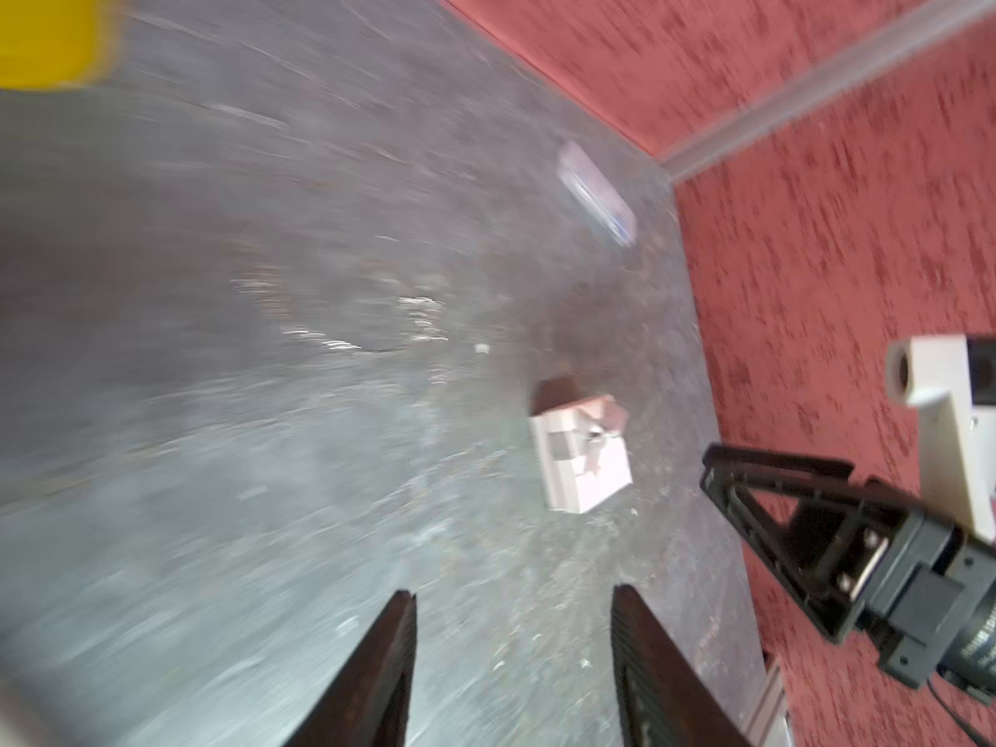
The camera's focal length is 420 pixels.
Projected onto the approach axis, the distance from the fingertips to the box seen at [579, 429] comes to 20.6cm.
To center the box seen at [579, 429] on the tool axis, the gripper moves 4.9cm right and 9.4cm down.
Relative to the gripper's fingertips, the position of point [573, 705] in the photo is lower.
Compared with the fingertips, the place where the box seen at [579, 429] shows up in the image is higher.
